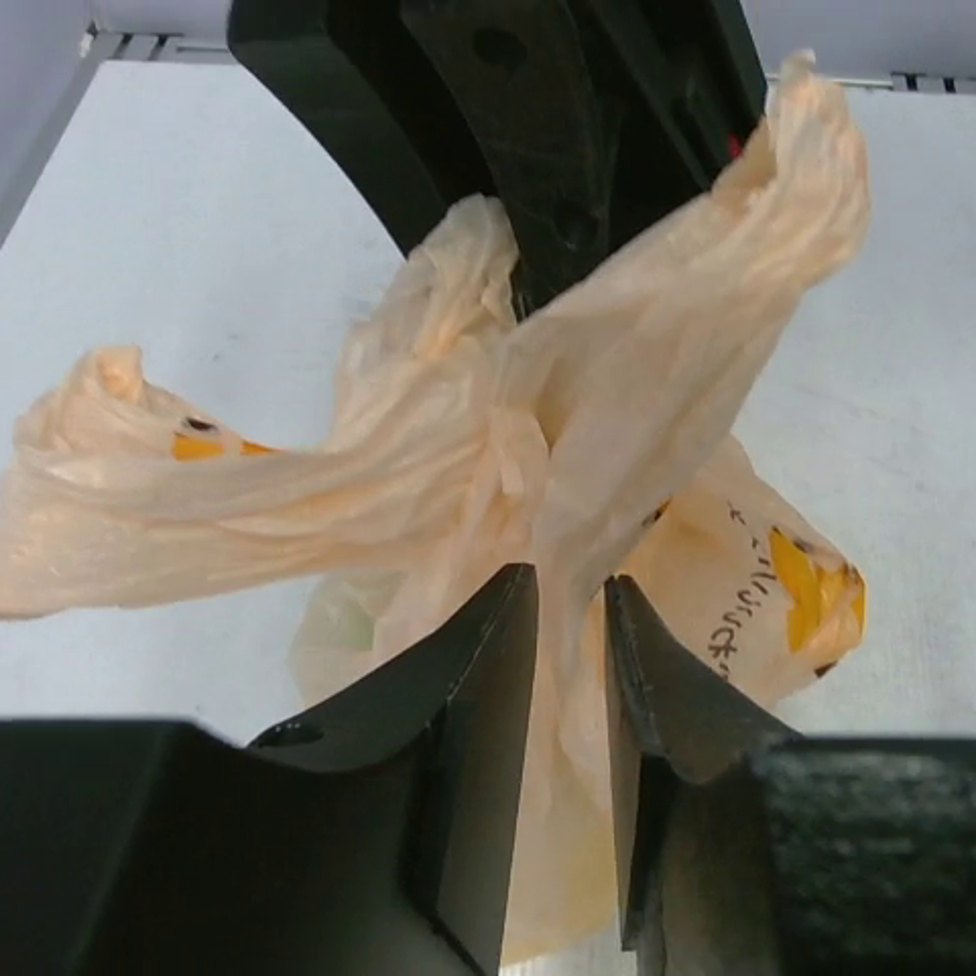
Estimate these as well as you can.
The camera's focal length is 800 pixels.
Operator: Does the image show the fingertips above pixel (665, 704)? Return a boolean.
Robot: True.
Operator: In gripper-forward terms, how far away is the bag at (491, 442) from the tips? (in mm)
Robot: 18 millimetres.
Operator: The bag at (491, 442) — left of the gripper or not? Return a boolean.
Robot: True
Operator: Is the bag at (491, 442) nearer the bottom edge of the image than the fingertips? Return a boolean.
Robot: False.
